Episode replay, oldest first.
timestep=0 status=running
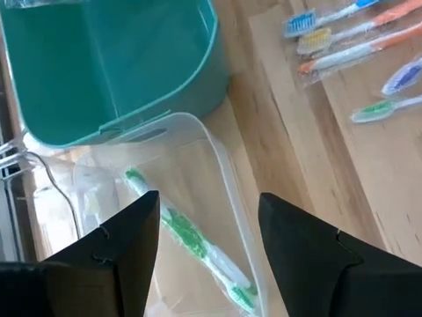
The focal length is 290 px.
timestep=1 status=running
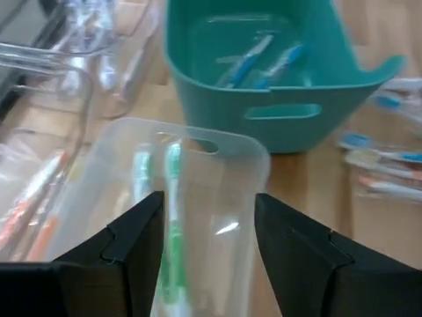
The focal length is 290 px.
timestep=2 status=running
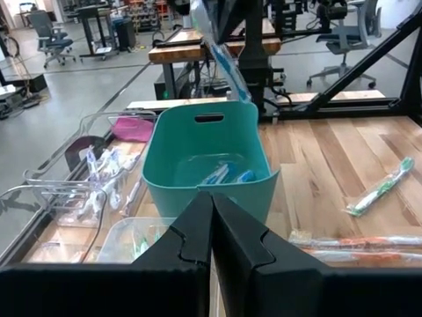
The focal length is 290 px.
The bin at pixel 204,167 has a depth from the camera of 59.1 cm.
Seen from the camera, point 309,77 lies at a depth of 338.6 cm.
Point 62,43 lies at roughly 512.1 cm from the camera.
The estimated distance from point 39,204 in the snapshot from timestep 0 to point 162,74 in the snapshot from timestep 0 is 25.2 cm.
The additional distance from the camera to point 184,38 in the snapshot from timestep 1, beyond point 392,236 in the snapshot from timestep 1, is 10.6 cm.
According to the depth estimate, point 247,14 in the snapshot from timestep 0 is 31.3 cm from the camera.
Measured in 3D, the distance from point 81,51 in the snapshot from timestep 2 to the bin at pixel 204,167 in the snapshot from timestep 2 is 585.1 cm.
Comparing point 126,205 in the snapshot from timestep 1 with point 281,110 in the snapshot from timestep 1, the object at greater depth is point 126,205 in the snapshot from timestep 1.
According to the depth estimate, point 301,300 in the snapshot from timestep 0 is 7.8 cm from the camera.
